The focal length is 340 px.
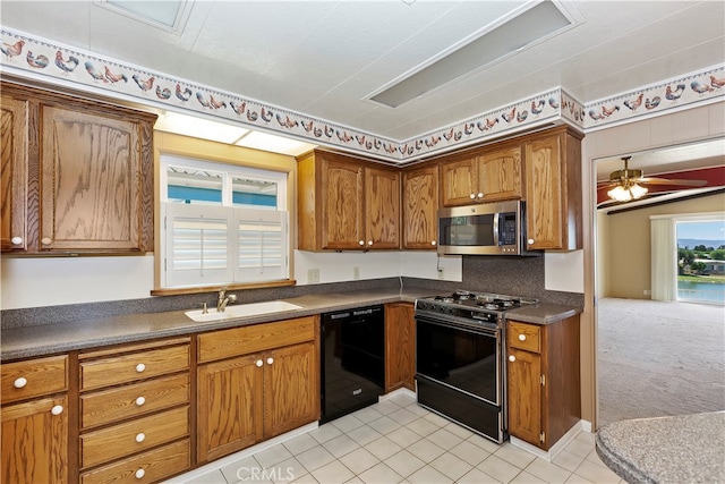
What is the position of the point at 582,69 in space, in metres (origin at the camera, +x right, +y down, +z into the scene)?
(1.35, -1.05, 2.07)

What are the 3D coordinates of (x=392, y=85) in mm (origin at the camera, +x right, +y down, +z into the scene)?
(202, -1050, 2275)

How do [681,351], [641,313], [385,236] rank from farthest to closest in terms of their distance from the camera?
[641,313], [681,351], [385,236]

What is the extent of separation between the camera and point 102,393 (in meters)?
1.77

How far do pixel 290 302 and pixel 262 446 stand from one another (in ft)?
3.45

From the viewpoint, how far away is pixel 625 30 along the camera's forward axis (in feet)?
5.55

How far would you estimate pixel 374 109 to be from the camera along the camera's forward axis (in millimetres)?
2689

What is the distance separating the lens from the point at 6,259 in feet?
6.38

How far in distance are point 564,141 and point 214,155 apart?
8.61 ft

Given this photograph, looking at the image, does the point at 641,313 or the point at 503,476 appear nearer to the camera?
the point at 503,476

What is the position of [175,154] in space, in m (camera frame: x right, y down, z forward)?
(-1.40, -0.65, 2.54)

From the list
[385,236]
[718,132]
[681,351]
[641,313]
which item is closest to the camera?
[718,132]

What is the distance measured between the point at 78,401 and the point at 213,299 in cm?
105

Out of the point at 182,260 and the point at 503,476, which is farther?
the point at 182,260

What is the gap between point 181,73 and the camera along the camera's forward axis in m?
2.08

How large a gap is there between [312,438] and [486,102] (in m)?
2.81

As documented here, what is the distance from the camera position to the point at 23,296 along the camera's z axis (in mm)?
1979

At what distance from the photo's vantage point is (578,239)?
254 cm

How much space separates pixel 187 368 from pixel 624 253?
9.95 metres

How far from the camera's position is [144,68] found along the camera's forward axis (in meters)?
2.02

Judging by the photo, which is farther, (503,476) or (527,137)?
(527,137)

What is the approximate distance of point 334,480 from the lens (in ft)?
6.66

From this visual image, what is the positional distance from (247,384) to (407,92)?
2277 millimetres
